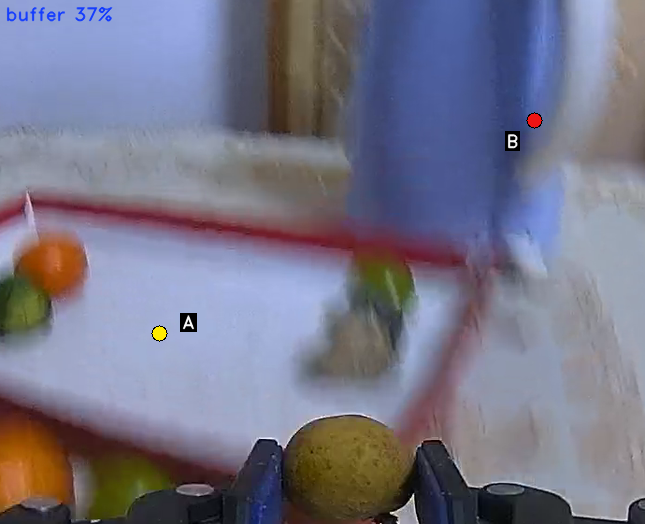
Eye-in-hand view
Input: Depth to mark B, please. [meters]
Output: About 0.389 metres.
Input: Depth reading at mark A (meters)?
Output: About 0.343 metres.
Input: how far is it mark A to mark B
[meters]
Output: About 0.241 metres.
